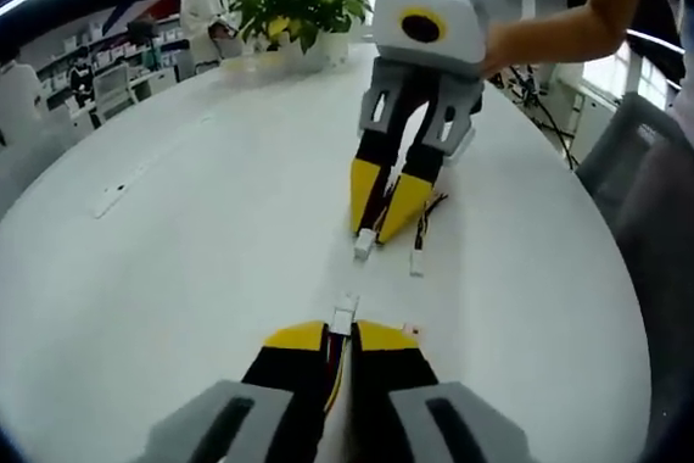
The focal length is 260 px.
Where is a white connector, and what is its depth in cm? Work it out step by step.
Pixel: (363, 246)
Edge pixels: (359, 260), (369, 229)
Span in the image = √((369 - 359)² + (260 - 229)²) = 33 px
True span ≈ 2.1 cm
Distance = focal length × true span / span in the image = 260 × 2.1 / 33 = 16.5 cm
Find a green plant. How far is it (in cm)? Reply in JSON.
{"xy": [276, 4], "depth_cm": 47.2}
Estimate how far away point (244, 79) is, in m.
0.58
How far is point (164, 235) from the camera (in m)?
0.18
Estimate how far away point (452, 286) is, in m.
0.15
